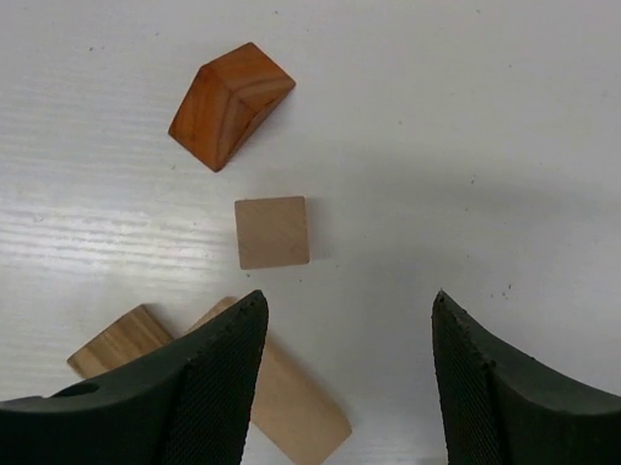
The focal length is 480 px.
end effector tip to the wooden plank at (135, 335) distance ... 0.104 m.
